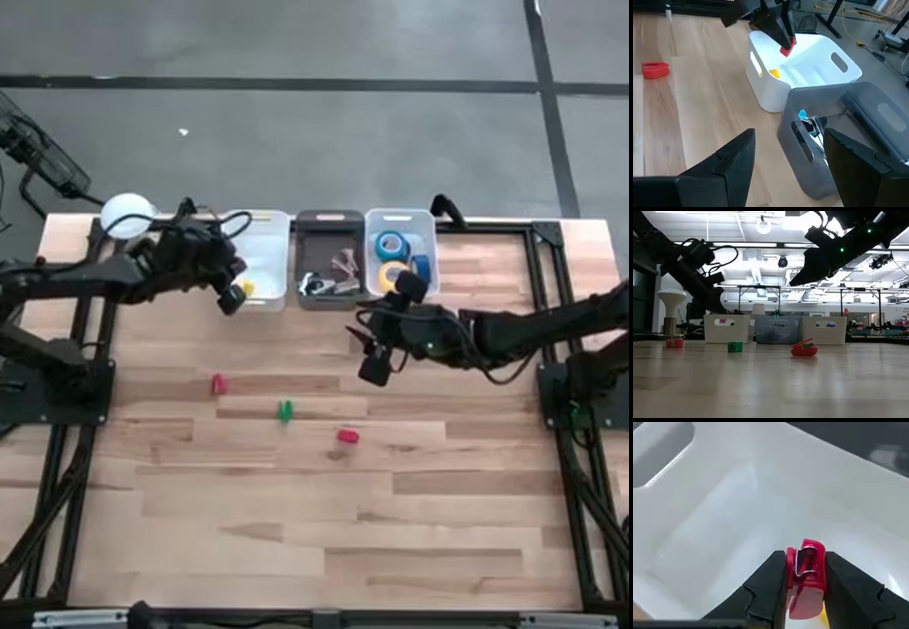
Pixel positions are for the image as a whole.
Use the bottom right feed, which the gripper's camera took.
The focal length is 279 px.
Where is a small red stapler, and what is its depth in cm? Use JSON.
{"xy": [805, 589], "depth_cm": 9.2}
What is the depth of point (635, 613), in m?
0.186
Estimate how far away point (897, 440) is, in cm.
15.8
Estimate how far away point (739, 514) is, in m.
0.213
